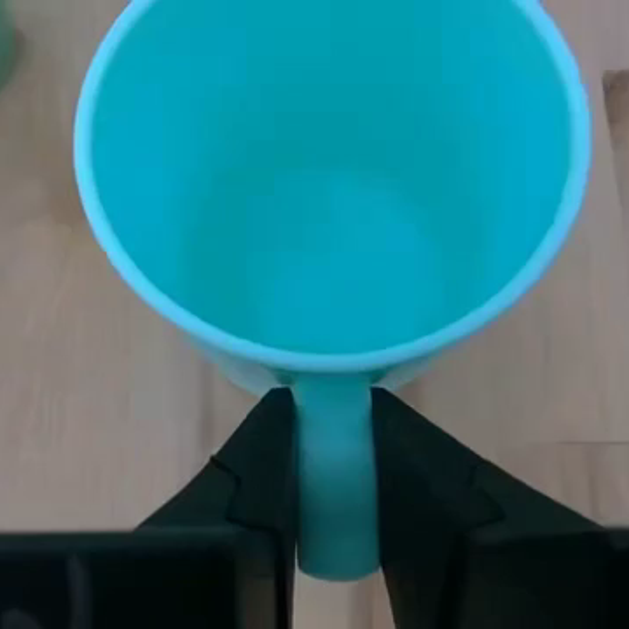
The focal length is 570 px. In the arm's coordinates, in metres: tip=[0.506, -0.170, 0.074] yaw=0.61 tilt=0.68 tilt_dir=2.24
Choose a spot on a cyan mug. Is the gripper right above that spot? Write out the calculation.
Cyan mug: at (331, 145)
Spot straight below the gripper: (330, 418)
Offset right in the image ≈ 0.002 m
Offset up in the image ≈ 0.073 m
Image right, in the arm's axes = (cos(yaw), sin(yaw)) = (cos(0.61), sin(0.61)) = (0.820, 0.573)
Image up, in the arm's axes = (-sin(yaw), cos(yaw)) = (-0.573, 0.820)
Move = offset right · image right + offset up · image up = 0.002 · (0.820, 0.573) + 0.073 · (-0.573, 0.820) = (-0.040, 0.061) m
New position = tip + move = (0.506, -0.170) + (-0.040, 0.061) = (0.466, -0.109) m
Length of the move = √((-0.040)² + 0.061²) = 0.073 m
Lined up (within 0.02 m)? 0.073 ≥ 0.02, so no
